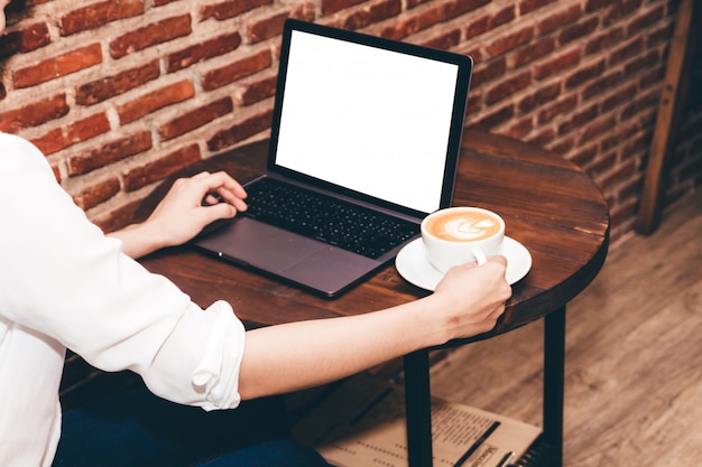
real length of the laptop? Reply in plain English.
The overall length of the laptop works out to 1.2 feet.

how long the white saucer is? Reply in plain English.
The real-world length of the white saucer comes to approximately 0.5 feet.

need width of the laptop
Reply in plain English.
From the image, the width of the laptop is estimated at 0.8 feet.

From the camera, how far is the white saucer? Reply in plain English.
Looking through the camera, the white saucer is about 5.3 feet away.

